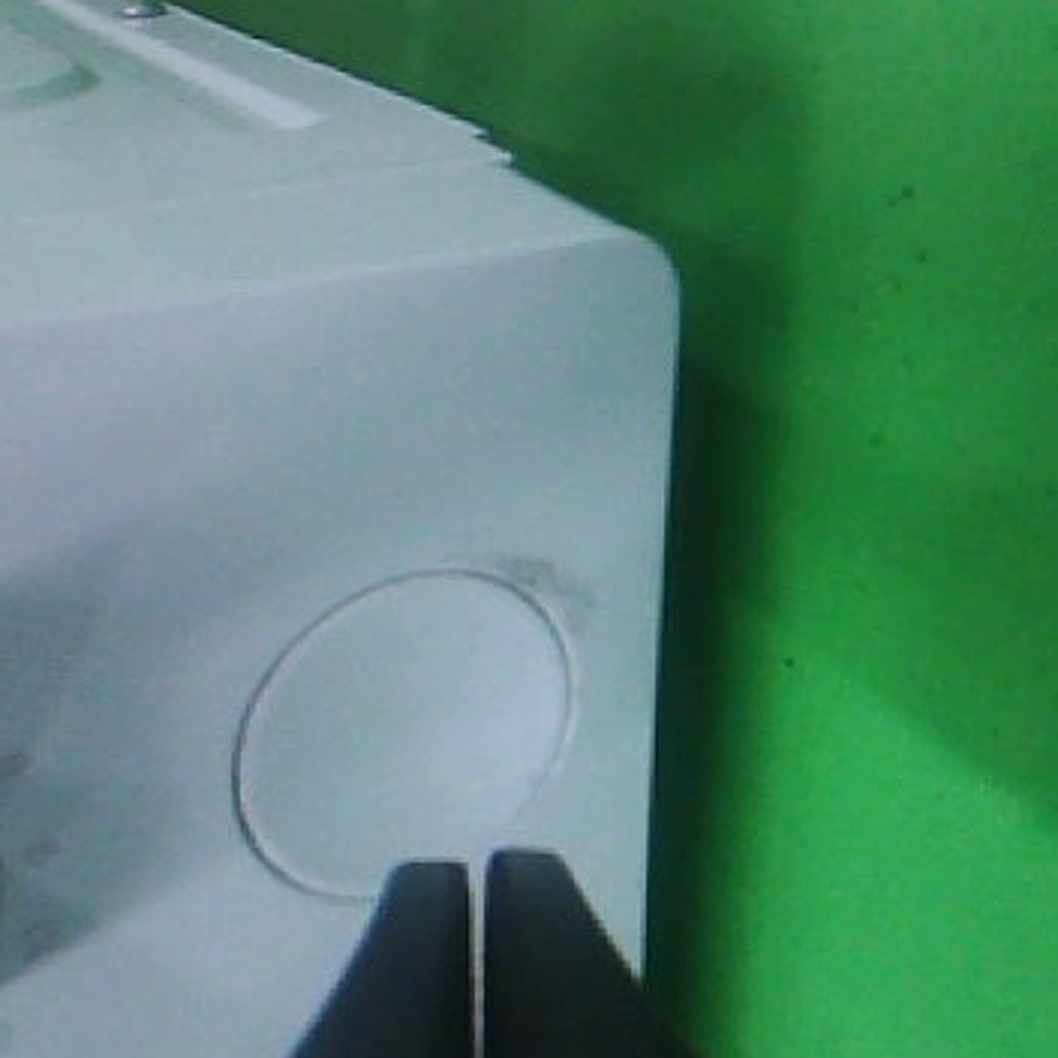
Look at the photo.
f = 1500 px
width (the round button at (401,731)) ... 34 millimetres
